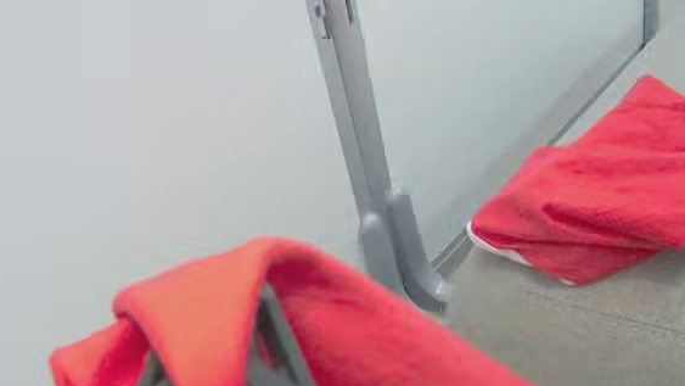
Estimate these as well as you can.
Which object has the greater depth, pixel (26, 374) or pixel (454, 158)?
Pixel (454, 158).

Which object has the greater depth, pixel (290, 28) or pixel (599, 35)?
Pixel (599, 35).

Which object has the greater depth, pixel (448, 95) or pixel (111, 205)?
Pixel (448, 95).

